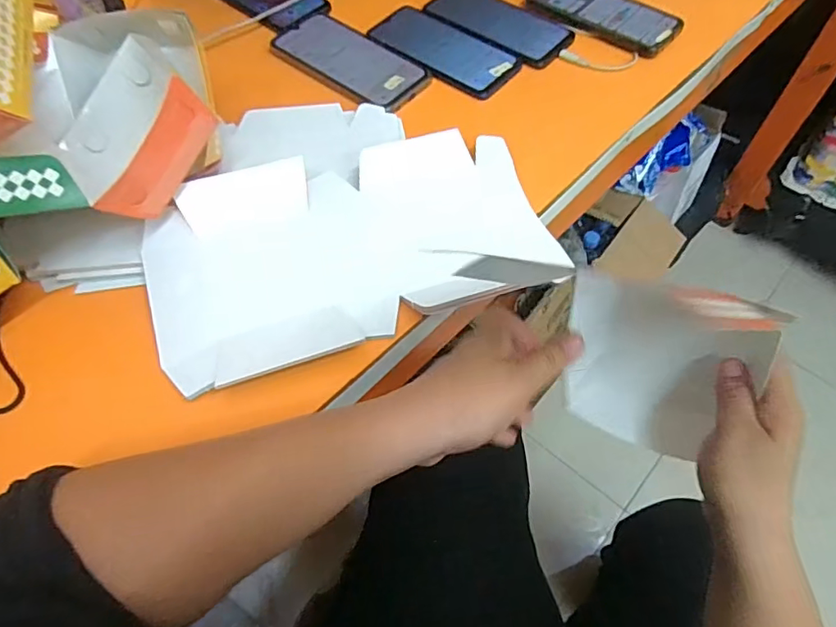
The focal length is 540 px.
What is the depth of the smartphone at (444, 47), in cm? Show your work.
Edges: (380, 22), (504, 83)
True span across the line of sight ≈ 15.1 cm
Apparent span = √((504 − 380)² + (83 − 22)²) = 138 px
Distance = focal length × true span / apparent span = 540 × 15.1 / 138 = 59.1 cm
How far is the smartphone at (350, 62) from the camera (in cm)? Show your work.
Edges: (292, 28), (411, 97)
True span across the line of sight ≈ 14.6 cm
Apparent span = √((411 − 292)² + (97 − 28)²) = 138 px
Distance = focal length × true span / apparent span = 540 × 14.6 / 138 = 57.1 cm
